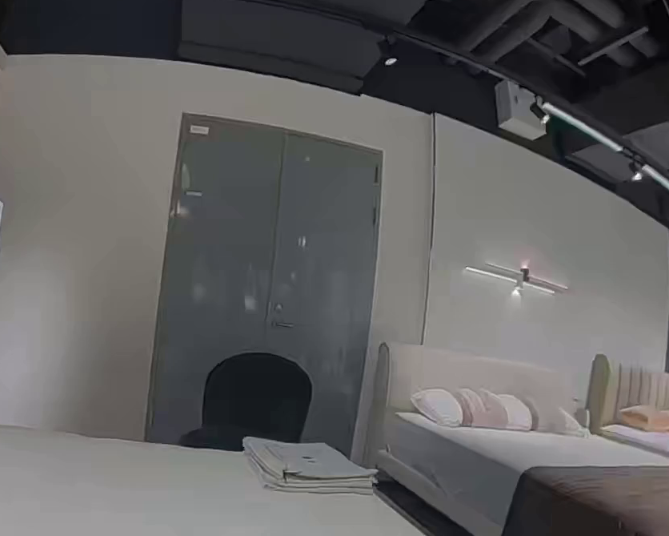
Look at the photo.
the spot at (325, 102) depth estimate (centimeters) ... 333
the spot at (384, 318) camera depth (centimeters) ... 326
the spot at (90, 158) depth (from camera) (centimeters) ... 268
